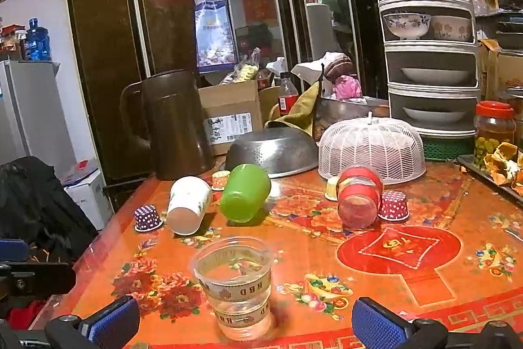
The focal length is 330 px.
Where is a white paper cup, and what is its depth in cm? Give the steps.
Position in the image: (189, 202)
Edges: (169, 203), (206, 208)
Size in the image = √((206 - 169)² + (208 - 203)²) = 37 px
Real size ≈ 5.8 cm
Depth = focal length · real size / size in the image = 330 · 5.8 / 37 = 51.7 cm
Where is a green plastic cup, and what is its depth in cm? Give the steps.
Position in the image: (246, 190)
Edges: (225, 186), (265, 200)
Size in the image = √((265 - 225)² + (200 - 186)²) = 42 px
Real size ≈ 6.5 cm
Depth = focal length · real size / size in the image = 330 · 6.5 / 42 = 51.1 cm
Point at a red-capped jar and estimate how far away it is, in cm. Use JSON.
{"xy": [494, 117], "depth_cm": 49.6}
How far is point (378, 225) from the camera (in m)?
0.459
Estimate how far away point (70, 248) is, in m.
1.149
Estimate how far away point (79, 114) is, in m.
1.825
